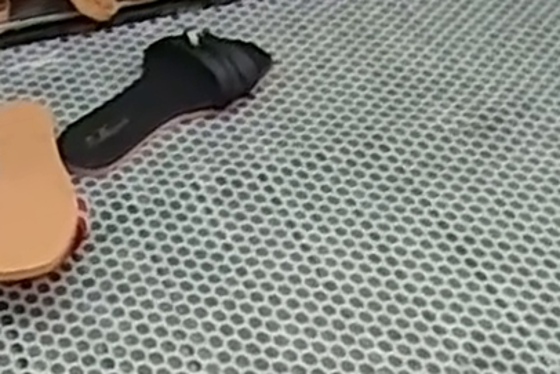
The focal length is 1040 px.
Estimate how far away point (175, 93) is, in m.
0.990
